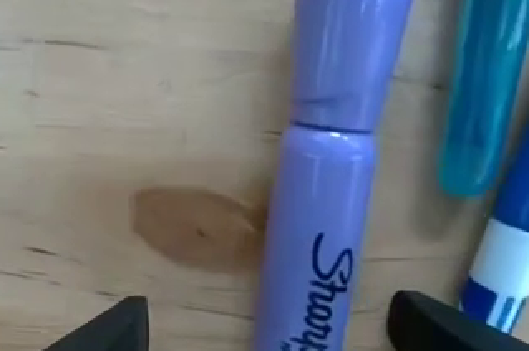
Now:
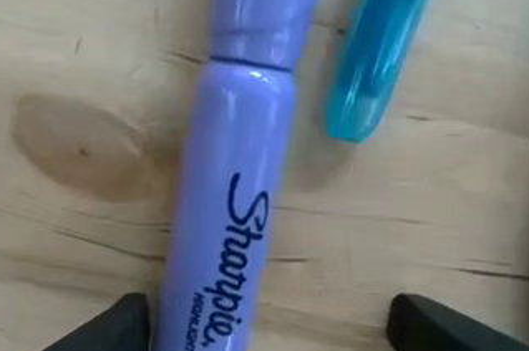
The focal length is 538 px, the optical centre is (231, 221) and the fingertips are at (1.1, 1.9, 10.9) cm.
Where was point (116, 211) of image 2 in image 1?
[238, 282]
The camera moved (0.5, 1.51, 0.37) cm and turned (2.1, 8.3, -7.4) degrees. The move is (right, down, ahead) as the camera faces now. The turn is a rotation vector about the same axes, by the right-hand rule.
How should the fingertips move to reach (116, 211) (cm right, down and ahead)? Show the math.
Match in image 1: (238, 282)
Lens distortion: small
With the camera's turn undone = (238, 282) rotated by (-2.1, -8.3, 7.4) degrees = (150, 298)
Shift in y = 298 - 211 = 87 px
Pixels from centre = 298 - 221 = 77 px
Depth = (focal length × move down - pixels from centre × move ahead) / shift = (538 × 1.51 - 77 × 0.37) / 87 = (812.38 - 28.49) / 87 = 783.89 / 87 = 9.0 cm
Right of the camera = (x - centre x) × depth / focal length = (116 - 231) × 9.0 / 538 = -1.9 cm
Down from the camera = (y - centre y) × depth / focal length = (211 - 221) × 9.0 / 538 = -0.2 cm
Offset = (right, down, depth) - fingertips = (-1.9, -0.2, 9.0) - (1.1, 1.9, 10.9) = (-3.0, -2.1, -1.9) cm
Between the fingers? no
